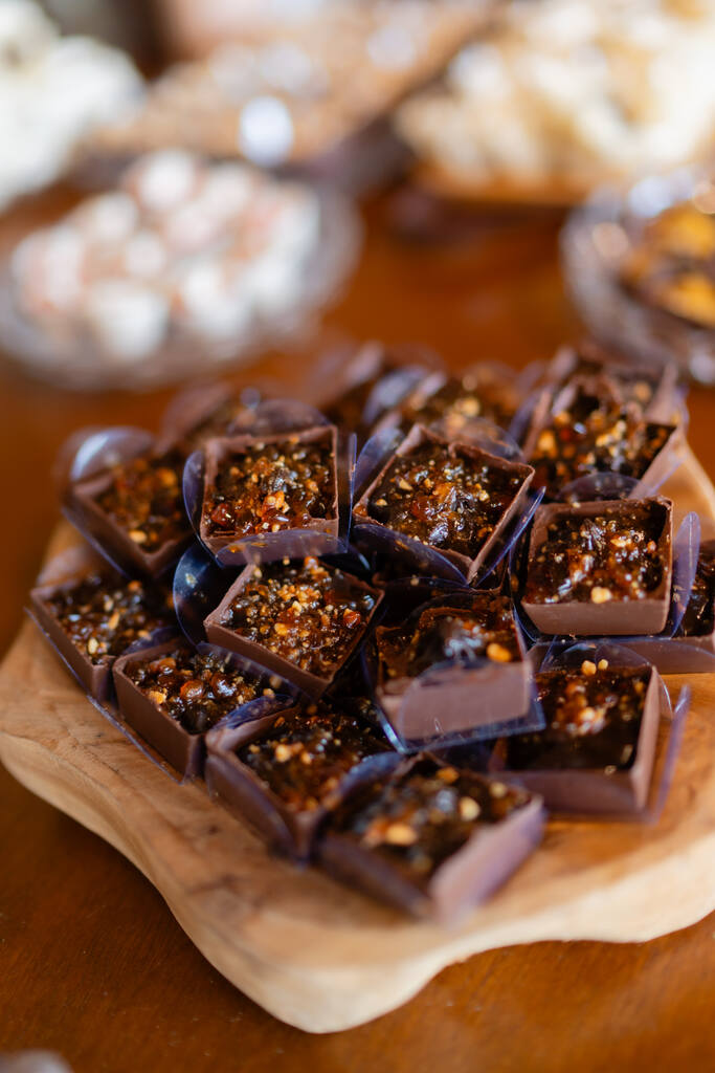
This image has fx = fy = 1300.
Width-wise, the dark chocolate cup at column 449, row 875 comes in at 3.1 cm.
